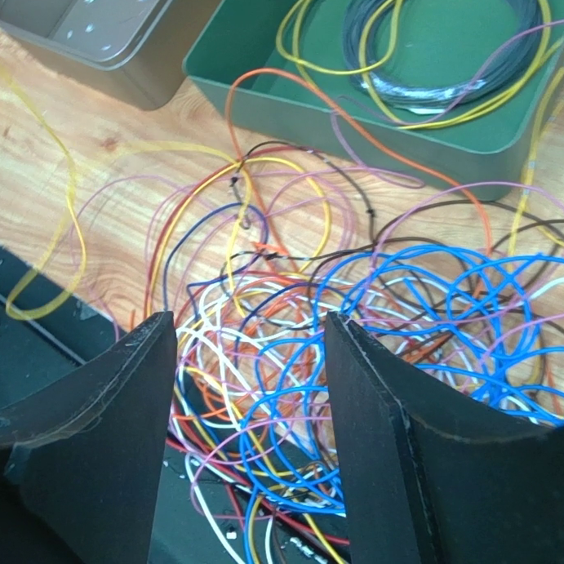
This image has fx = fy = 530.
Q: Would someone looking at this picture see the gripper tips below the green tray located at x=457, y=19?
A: yes
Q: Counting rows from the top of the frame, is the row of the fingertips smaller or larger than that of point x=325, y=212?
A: larger
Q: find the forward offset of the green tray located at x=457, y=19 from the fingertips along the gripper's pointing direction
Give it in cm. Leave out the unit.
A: 25.2
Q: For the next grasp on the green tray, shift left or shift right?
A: right
